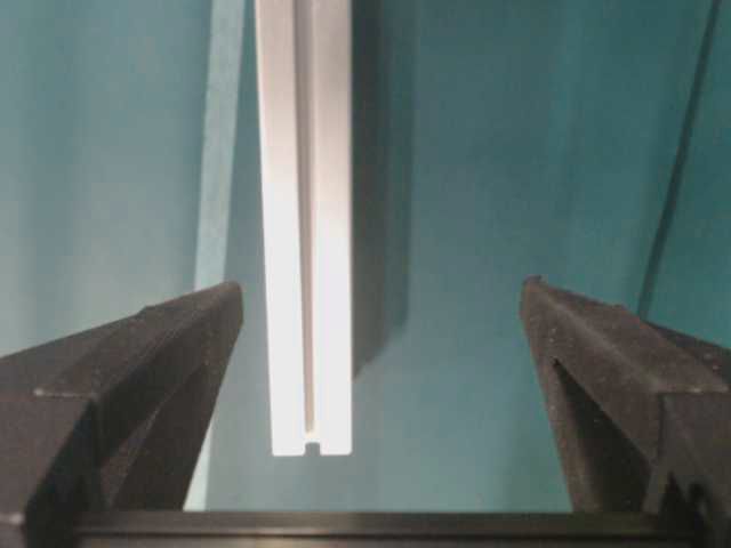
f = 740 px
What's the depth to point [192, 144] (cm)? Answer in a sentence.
From where the picture was taken, point [192, 144] is about 29cm away.

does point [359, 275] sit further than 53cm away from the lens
No.

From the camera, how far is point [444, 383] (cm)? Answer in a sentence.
Point [444, 383] is at a depth of 33cm.

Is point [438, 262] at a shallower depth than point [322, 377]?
No.

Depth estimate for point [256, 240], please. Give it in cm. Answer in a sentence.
In camera coordinates, point [256, 240] has a depth of 30cm.

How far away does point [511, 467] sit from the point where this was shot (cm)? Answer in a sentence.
The image puts point [511, 467] at a depth of 34cm.

